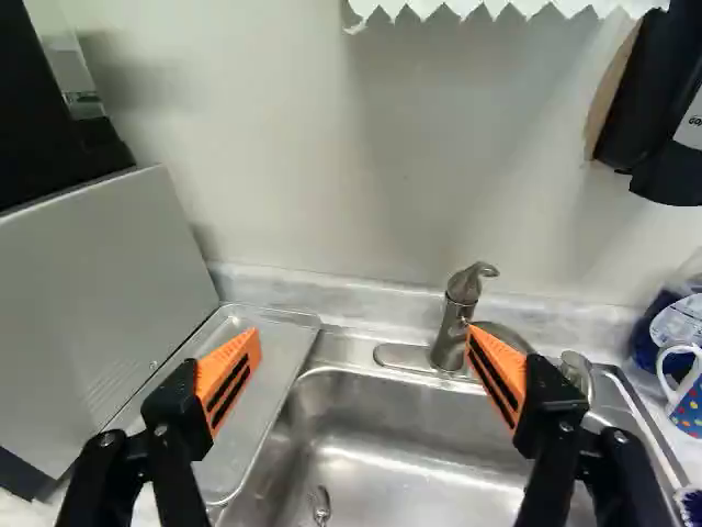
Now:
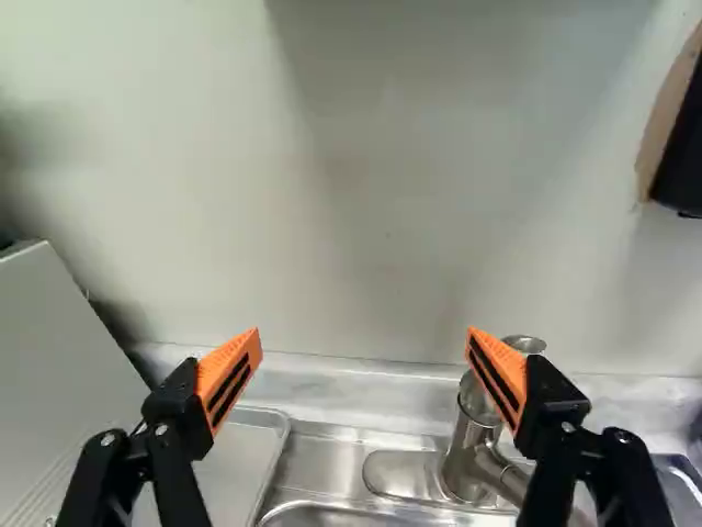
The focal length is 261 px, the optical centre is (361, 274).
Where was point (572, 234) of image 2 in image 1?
[537, 183]
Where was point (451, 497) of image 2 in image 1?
[437, 369]
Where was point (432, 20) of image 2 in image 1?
[451, 24]
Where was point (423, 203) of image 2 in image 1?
[435, 154]
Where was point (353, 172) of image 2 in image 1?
[387, 128]
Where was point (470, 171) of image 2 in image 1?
[468, 132]
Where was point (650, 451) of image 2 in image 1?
[590, 361]
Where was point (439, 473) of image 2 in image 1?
[428, 356]
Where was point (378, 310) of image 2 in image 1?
[394, 238]
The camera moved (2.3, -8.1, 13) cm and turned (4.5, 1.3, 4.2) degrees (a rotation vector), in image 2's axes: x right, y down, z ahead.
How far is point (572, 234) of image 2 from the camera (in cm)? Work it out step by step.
Match in image 1: (537, 183)
Lens distortion: small
Corrected for the turn = (537, 183) rotated by (-4.5, -1.3, -4.2) degrees = (518, 195)
Disparity in x = 518 - 572 = -54 px
Pixels from centre = 518 - 361 = 157 px
Depth = (focal length · move right - pixels from centre · move ahead) / disparity = (261 · 2.3 - 157 · 13) / (-54) = (600.3 - 2041) / (-54) = -1440.7 / (-54) = 26.7 cm
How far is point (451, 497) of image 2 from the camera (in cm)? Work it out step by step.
Match in image 1: (437, 369)
Lens distortion: small
Corrected for the turn = (437, 369) rotated by (-4.5, -1.3, -4.2) degrees = (441, 386)
Disparity in y = 386 - 497 = -111 px
Pixels from centre = 386 - 274 = 112 px
Depth = (focal length · move down - pixels from centre · move ahead) / disparity = (261 · (-8.1) - 112 · 13) / (-111) = (-2114.1 - 1456) / (-111) = -3570.1 / (-111) = 32.2 cm
